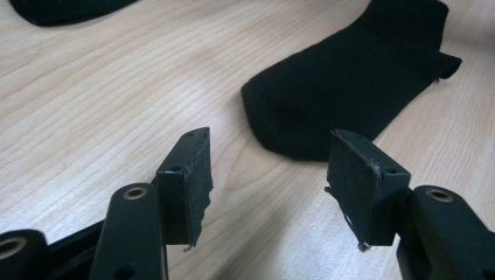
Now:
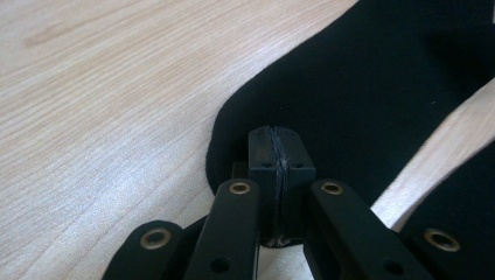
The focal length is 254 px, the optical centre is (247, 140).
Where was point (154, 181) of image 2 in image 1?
[81, 54]
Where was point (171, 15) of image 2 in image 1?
out of view
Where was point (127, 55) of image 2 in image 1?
out of view
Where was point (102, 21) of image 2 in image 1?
out of view
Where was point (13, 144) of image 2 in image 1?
out of view
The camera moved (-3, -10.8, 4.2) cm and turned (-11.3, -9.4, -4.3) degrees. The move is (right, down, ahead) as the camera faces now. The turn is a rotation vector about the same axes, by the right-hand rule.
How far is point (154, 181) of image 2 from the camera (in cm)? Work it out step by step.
In image 1: (81, 54)
Lens distortion: small
With the camera's turn undone = (81, 54) rotated by (11.3, 9.4, 4.3) degrees = (132, -7)
Parallax in y = -7 - 181 = -188 px
Pixels from centre = -7 - 140 = -147 px
Depth = (focal length × move down - pixels from centre × move ahead) / parallax = (254 × (-10.8) - (-147) × 4.2) / (-188) = (-2743.2 - (-617.4)) / (-188) = -2125.8 / (-188) = 11.3 cm
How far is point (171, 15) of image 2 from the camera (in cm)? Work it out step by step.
In image 1: out of view, so can't triangulate
Estimated depth ≈ 14.5 cm
